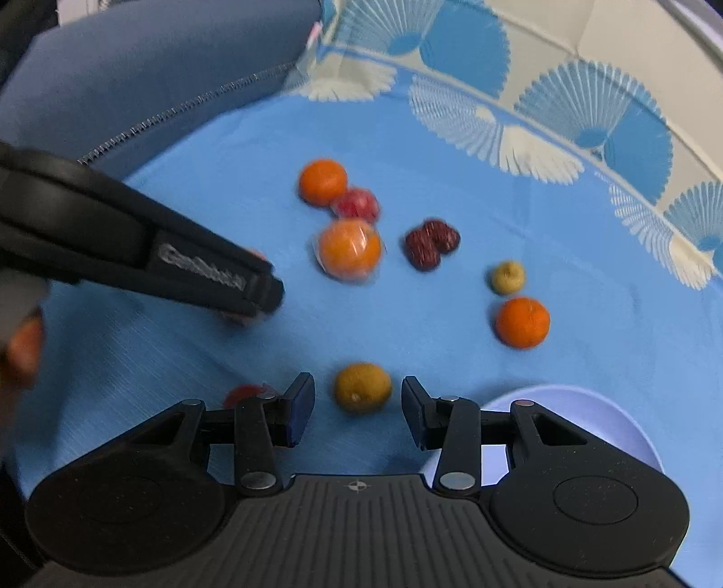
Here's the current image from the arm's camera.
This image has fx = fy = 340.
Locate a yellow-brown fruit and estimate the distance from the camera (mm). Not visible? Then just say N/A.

(363, 388), 157mm

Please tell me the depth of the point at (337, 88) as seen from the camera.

The distance from the camera to the point at (337, 88) is 423mm.

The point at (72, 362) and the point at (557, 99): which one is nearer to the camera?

Comparing how far the point at (72, 362) and the point at (557, 99) are from the camera, the nearer is the point at (72, 362).

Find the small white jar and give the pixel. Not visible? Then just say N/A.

N/A

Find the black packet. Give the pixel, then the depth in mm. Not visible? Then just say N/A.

N/A

